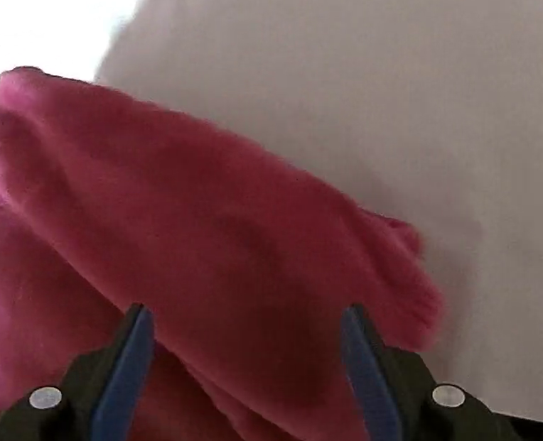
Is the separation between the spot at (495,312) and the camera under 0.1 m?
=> No.
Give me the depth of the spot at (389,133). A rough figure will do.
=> 0.23 m.
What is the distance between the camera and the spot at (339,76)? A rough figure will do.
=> 0.25 m.
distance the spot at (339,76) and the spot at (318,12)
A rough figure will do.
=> 0.06 m.
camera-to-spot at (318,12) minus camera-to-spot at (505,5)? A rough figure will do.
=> 0.05 m.
